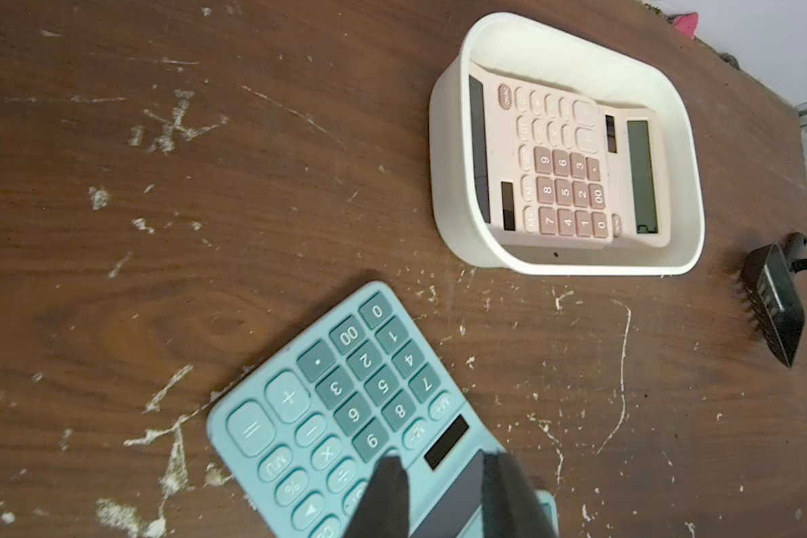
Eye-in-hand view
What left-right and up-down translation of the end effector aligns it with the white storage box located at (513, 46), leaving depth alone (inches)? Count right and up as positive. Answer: 2, 2
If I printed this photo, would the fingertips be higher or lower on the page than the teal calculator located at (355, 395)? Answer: lower
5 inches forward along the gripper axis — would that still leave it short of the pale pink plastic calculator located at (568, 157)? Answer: yep
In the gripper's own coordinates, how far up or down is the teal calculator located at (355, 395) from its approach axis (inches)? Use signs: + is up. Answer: -4
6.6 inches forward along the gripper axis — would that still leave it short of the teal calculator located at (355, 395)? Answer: nope
